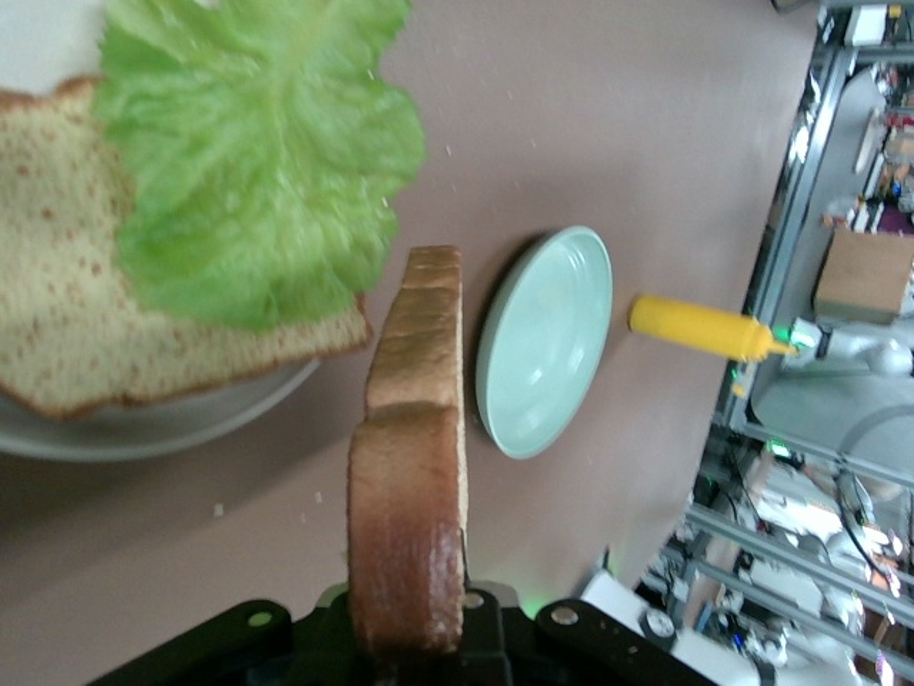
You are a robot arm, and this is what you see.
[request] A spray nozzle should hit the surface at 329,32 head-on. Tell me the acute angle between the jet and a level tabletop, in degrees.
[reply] 76
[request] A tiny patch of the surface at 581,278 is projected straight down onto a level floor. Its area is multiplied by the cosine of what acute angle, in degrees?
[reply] 18
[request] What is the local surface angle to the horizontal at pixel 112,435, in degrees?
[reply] 25
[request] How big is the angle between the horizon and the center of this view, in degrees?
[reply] 34
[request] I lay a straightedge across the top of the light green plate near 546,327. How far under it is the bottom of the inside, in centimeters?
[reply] 2
